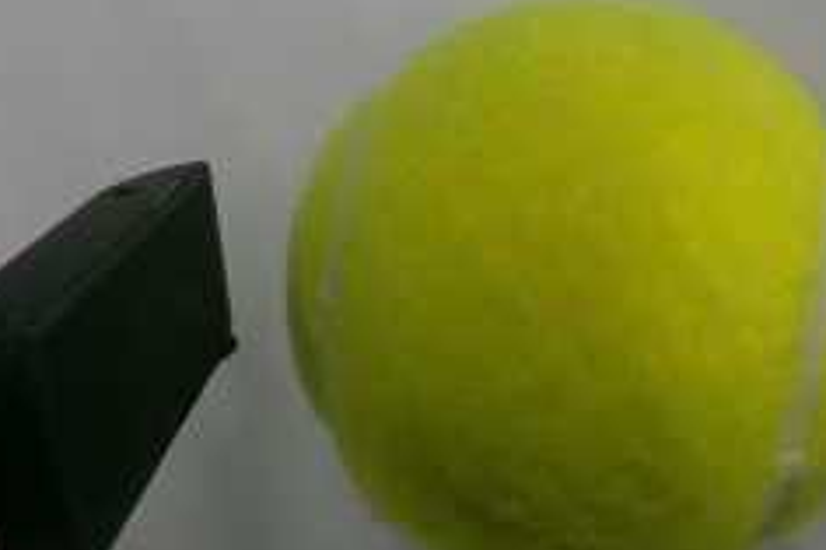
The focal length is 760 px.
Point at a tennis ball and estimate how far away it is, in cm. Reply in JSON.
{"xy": [596, 275], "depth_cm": 6.7}
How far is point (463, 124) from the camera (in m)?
0.075
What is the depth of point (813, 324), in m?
0.071
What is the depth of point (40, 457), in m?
0.064
